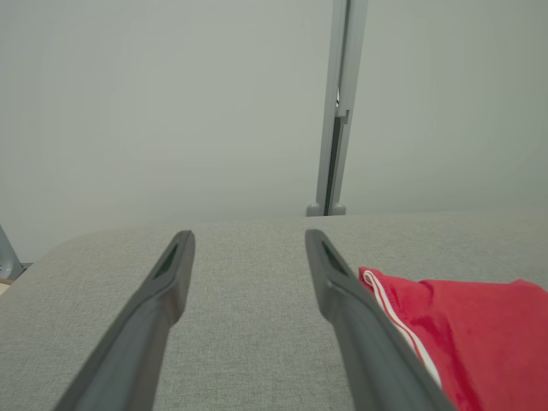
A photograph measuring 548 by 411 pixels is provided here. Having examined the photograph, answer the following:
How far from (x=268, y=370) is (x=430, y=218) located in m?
0.410

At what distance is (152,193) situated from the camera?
787 mm

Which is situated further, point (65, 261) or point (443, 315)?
point (65, 261)

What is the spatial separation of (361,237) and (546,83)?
74.8cm

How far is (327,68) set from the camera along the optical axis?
2.279 ft

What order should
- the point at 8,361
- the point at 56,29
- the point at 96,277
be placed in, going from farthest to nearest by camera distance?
1. the point at 56,29
2. the point at 96,277
3. the point at 8,361

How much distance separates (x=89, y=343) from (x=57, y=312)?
0.252 ft

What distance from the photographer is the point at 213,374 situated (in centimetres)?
23.3

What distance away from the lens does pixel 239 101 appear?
70.6 cm

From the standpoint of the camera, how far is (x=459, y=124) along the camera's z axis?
77.0 centimetres

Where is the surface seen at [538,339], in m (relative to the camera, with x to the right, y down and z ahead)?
(0.218, 0.110, 0.225)

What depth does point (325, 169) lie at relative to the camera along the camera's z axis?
810 millimetres

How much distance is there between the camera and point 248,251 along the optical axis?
1.321ft

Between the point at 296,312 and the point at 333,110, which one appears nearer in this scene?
the point at 296,312

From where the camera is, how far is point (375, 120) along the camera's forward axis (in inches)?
29.55

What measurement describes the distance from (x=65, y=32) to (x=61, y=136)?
246mm

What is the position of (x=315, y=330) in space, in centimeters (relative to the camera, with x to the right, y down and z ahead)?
(4.2, 12.5, 27.5)

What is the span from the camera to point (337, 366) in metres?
0.243

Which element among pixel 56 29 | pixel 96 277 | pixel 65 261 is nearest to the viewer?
pixel 96 277

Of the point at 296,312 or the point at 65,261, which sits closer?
the point at 296,312

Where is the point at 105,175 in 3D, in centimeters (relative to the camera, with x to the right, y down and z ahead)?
(-47.1, -8.5, 75.0)

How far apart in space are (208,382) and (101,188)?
0.721 m

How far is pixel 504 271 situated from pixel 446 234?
0.327 ft
